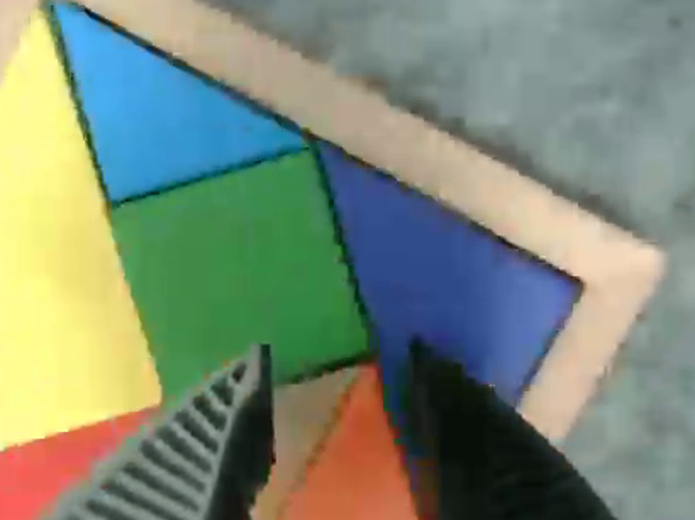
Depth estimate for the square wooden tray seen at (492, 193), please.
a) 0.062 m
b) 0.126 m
b) 0.126 m
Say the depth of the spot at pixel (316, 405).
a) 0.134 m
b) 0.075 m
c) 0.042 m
a) 0.134 m
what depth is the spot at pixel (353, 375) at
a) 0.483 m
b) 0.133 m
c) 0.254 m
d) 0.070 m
b) 0.133 m
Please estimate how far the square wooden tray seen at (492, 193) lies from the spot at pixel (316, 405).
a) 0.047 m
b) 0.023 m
a) 0.047 m
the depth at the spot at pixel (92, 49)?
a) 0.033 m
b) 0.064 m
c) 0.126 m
c) 0.126 m
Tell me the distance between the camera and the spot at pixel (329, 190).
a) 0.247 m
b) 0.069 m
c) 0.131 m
c) 0.131 m
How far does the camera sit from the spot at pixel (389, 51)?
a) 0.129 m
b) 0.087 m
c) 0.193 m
a) 0.129 m
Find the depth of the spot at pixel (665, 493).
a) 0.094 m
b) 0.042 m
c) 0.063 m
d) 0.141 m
d) 0.141 m
